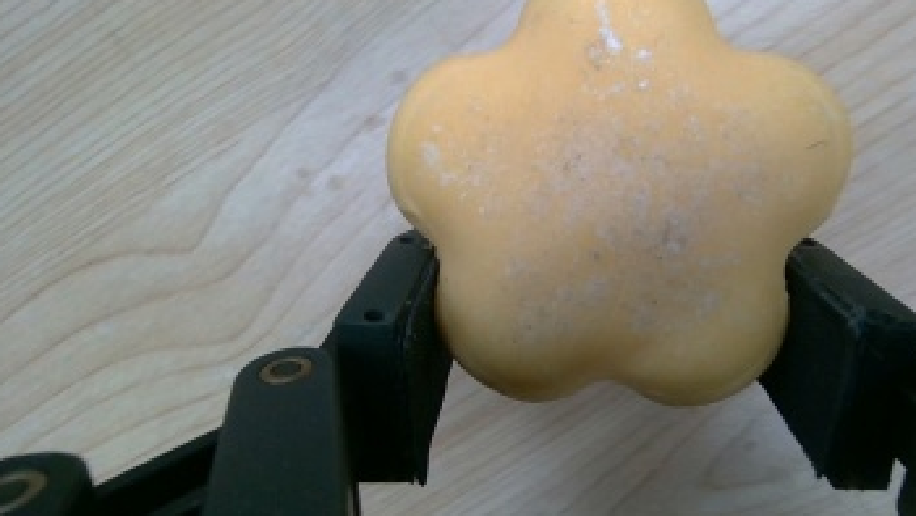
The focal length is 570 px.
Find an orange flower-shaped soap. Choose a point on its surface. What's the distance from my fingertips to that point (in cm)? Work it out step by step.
Where the fingertips would meet: pixel (592, 269), depth ~ 11.2 cm
Orange flower-shaped soap: pixel (621, 153), depth ~ 7.5 cm
Forward = object depth - fingertip depth = 7.5 - 11.2 = -3.7 cm
Right of the fingertips ~ 0.1 cm
Down from the fingertips ~ -1.6 cm
Total distance = sqrt(forward**2 + right**2 + down**2) = sqrt((-3.7)**2 + 0.1**2 + (-1.6)**2) = 4.0 cm
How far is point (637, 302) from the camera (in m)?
0.079
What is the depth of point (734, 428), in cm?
13.9
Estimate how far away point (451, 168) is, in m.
0.079
